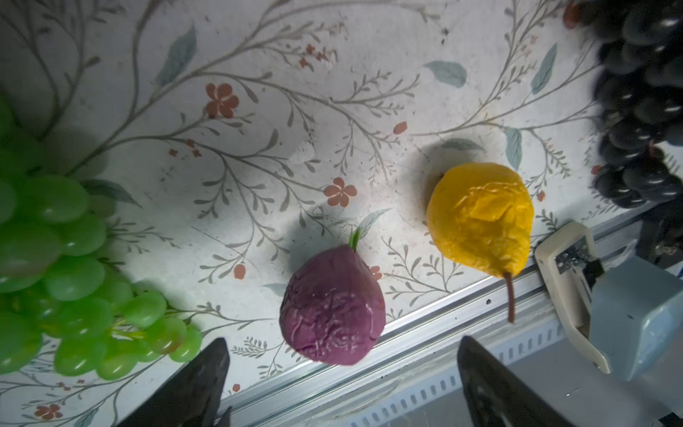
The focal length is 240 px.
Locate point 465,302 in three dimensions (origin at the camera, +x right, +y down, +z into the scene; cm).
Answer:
(10.6, 7.1, 20.7)

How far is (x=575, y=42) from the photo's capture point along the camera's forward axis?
0.14 m

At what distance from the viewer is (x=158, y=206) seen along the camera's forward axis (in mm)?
127

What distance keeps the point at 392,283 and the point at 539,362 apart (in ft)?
0.75

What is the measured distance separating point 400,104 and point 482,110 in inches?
2.02

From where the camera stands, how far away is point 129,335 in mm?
134

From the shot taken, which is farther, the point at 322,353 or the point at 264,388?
the point at 264,388

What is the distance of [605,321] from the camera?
172 mm

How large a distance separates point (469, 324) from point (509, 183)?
152mm

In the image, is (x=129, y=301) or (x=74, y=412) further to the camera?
(x=74, y=412)

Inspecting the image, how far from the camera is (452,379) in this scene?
244 millimetres

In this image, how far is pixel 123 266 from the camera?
0.14m

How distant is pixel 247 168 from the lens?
0.13 meters

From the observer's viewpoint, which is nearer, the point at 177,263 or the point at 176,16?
the point at 176,16

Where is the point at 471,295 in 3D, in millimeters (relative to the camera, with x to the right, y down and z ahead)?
(111, 65, 205)

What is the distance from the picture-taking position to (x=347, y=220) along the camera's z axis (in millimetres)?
152

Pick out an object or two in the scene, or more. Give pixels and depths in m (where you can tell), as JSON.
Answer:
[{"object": "purple ball", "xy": [332, 307], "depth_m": 0.112}, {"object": "yellow fruit", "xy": [480, 218], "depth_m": 0.117}, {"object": "green grapes", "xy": [52, 255]}]

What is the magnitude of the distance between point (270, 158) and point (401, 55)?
0.272 feet
